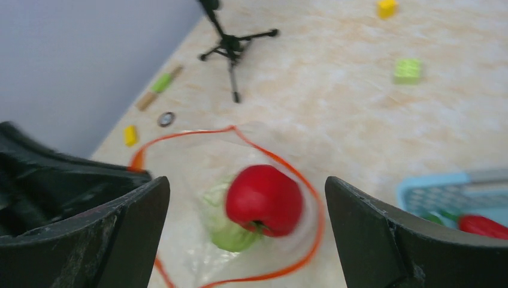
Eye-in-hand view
required lateral move for the light-blue basket located at [457, 193] = Right
camera range to the light-blue basket located at [457, 193] = 263 millimeters
